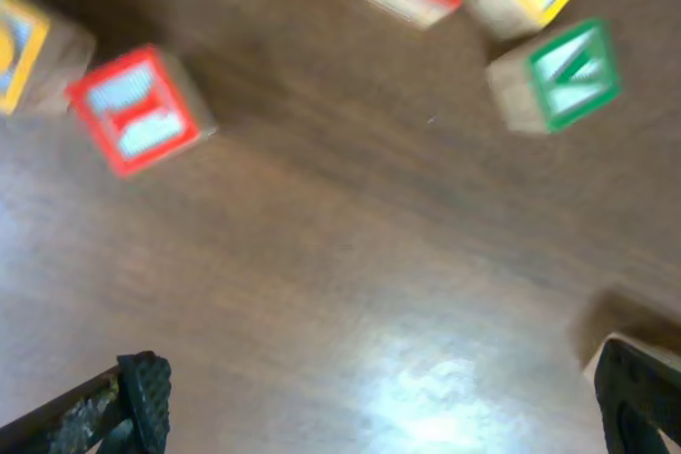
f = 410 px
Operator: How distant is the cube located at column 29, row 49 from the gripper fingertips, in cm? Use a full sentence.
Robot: Right now, the cube located at column 29, row 49 is 13.1 cm from the gripper tips.
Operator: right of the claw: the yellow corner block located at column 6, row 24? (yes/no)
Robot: No
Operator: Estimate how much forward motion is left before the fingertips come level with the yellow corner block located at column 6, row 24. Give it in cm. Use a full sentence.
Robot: Along where the gripper points, the separation between its tips and the yellow corner block located at column 6, row 24 is 5.7 cm.
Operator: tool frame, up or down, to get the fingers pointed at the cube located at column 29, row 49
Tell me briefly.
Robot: It's up.
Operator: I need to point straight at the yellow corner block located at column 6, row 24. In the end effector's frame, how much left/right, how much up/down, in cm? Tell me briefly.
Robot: Shift 10.2 cm left and 7.3 cm up.
